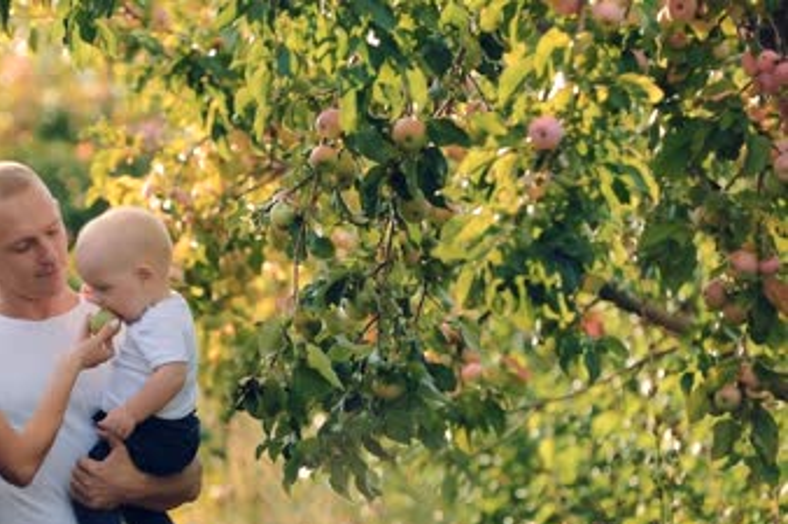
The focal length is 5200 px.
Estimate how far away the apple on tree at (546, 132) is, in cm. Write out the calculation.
Edge pixels: (527, 132), (565, 132)
Physical size ~ 7.7 cm
Size in the image = 565 - 527 = 38 px
Depth = focal length * physical size / size in the image = 5200 * 7.7 / 38 = 1053.7 cm
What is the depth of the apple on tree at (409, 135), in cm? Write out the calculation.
Edge pixels: (391, 133), (426, 133)
Physical size ~ 7.2 cm
Size in the image = 426 - 391 = 35 px
Depth = focal length * physical size / size in the image = 5200 * 7.2 / 35 = 1069.7 cm
